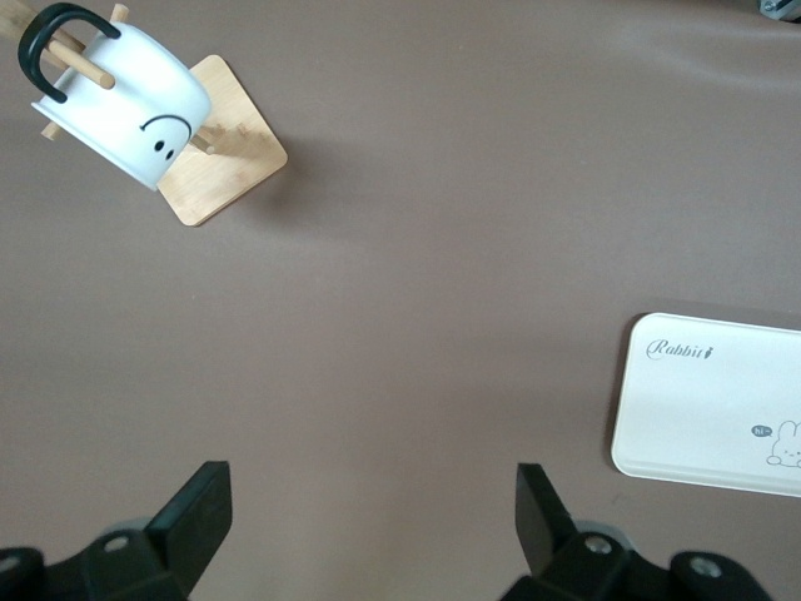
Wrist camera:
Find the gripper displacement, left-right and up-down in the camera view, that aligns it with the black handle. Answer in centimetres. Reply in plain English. The lateral and vertical move bringing the gripper in line with the black handle is 22.2 centimetres left and 21.8 centimetres up.
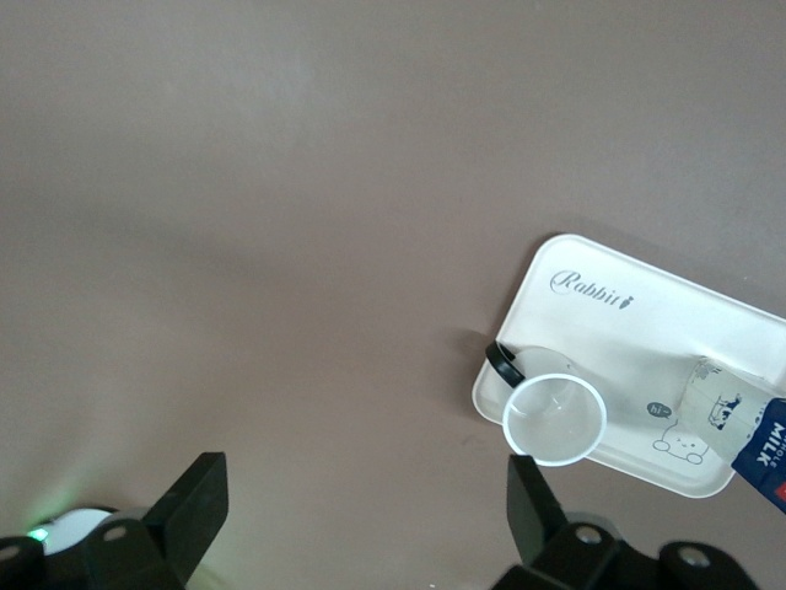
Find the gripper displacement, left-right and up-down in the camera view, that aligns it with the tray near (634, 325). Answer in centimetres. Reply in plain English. The lateral and vertical move bringing the gripper in line with the tray is 26.2 centimetres right and 0.6 centimetres up.
